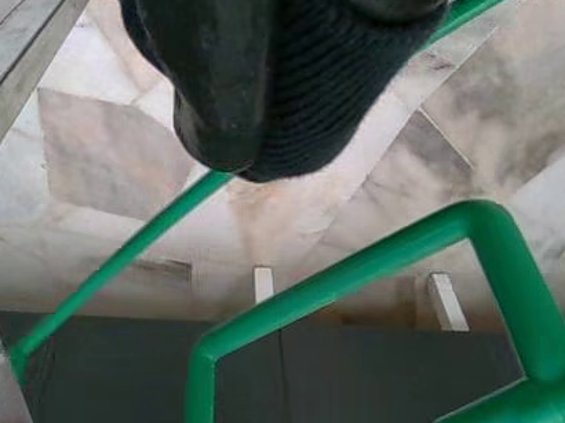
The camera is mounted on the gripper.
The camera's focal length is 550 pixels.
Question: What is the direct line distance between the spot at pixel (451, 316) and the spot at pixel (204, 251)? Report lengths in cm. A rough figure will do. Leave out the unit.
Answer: 51

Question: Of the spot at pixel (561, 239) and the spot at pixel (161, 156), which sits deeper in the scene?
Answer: spot at pixel (561, 239)

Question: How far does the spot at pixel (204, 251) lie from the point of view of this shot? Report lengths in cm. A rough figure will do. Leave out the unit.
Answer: 111

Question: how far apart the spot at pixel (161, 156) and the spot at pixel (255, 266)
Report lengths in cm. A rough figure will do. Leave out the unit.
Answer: 33

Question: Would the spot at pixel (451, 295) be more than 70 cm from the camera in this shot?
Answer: Yes

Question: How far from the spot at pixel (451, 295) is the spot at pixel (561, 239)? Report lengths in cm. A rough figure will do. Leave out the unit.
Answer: 25

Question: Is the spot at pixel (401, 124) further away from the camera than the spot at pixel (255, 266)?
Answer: No

